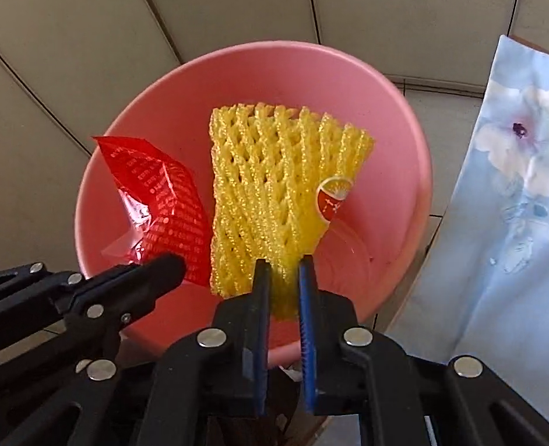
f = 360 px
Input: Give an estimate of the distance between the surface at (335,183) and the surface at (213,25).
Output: approx. 749 mm
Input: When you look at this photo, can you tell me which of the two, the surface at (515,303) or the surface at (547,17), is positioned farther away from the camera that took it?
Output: the surface at (547,17)
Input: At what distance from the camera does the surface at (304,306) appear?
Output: approx. 98 mm
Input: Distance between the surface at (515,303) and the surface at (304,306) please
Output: approx. 122 mm
